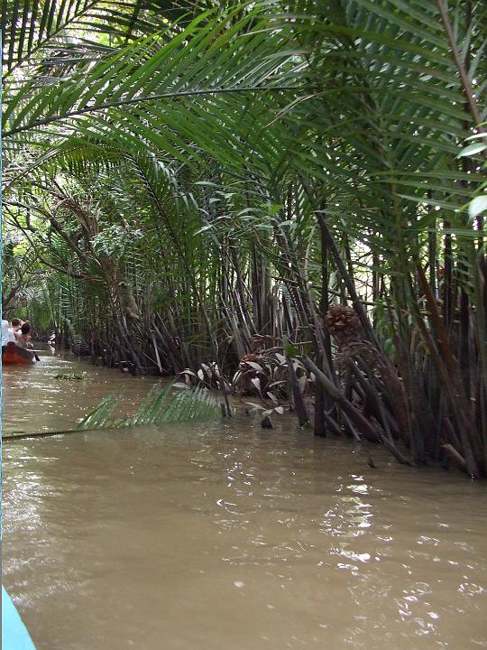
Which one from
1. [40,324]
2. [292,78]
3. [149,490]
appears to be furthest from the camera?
[40,324]

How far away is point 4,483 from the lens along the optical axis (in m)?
2.48

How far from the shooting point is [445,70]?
1478 mm

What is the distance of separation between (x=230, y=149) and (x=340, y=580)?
126 cm

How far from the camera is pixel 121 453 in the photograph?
10.2 ft

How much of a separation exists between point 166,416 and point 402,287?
2.15 metres

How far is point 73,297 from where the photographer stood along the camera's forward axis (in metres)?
12.5

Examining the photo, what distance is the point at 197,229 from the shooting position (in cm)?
409

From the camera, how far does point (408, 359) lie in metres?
2.60

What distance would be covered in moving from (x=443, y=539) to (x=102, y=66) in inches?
68.3

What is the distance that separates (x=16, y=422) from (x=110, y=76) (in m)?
2.90

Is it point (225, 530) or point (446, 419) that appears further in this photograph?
point (446, 419)

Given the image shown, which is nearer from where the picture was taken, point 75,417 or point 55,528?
point 55,528

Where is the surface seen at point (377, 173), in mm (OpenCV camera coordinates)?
(277, -312, 1279)

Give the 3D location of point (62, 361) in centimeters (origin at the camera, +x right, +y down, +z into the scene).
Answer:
(-348, 70, 1190)

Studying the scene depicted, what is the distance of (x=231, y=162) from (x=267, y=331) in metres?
3.42

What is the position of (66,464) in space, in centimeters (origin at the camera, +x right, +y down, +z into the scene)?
(-80, 63, 280)

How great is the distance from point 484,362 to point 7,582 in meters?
1.62

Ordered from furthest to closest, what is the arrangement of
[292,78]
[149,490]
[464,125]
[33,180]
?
[33,180]
[149,490]
[292,78]
[464,125]

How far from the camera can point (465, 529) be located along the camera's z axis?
6.51ft

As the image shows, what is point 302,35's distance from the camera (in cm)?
167

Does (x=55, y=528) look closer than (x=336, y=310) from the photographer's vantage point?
Yes

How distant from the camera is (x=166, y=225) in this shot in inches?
165
